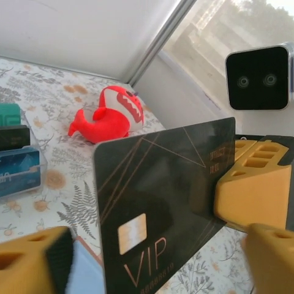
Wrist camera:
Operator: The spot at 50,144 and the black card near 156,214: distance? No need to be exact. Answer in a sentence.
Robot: That's roughly 0.42 m.
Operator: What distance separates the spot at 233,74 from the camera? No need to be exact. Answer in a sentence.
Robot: That's 0.17 m.
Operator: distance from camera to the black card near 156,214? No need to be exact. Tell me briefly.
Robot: Estimated at 0.08 m.
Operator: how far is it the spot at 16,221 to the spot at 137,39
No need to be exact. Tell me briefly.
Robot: About 0.71 m apart.
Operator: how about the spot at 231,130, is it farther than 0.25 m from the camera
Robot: No.
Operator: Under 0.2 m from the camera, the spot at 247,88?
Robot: Yes.
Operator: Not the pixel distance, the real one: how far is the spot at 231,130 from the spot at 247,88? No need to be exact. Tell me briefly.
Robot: About 0.07 m.
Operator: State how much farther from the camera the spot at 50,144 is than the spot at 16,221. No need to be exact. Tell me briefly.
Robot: Roughly 0.13 m.
